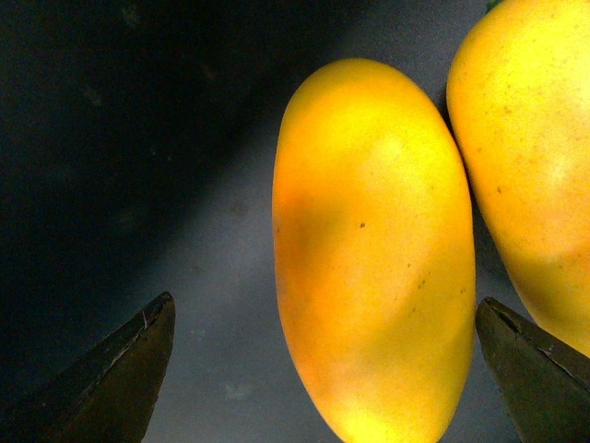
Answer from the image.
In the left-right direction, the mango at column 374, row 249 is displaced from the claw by 1.0 centimetres right.
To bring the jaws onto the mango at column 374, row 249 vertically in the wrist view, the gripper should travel 2.3 centimetres up.
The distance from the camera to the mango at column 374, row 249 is 8.4 centimetres.
